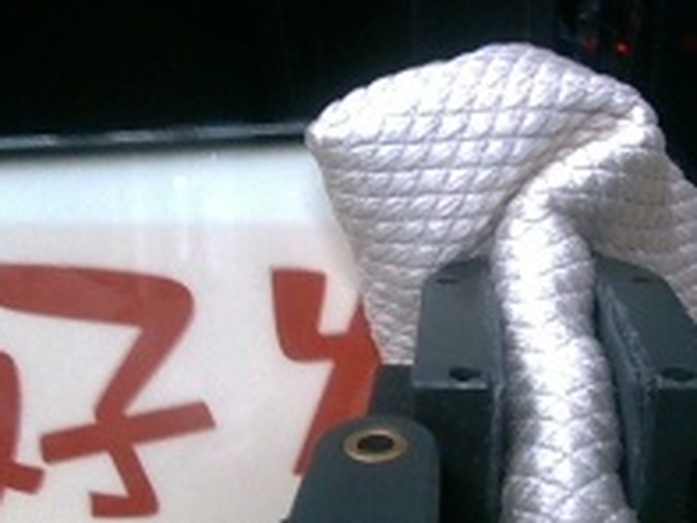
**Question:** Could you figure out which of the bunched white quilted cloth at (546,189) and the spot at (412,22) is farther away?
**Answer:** The spot at (412,22).

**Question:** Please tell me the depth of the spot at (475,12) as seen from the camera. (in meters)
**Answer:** 1.415 m.

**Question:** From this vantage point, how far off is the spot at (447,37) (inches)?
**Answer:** 58.0 in.

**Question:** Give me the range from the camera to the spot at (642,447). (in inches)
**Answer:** 3.0 in.

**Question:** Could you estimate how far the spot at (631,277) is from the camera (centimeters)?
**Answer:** 9.4 cm.

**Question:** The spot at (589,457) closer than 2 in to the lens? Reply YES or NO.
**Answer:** NO.

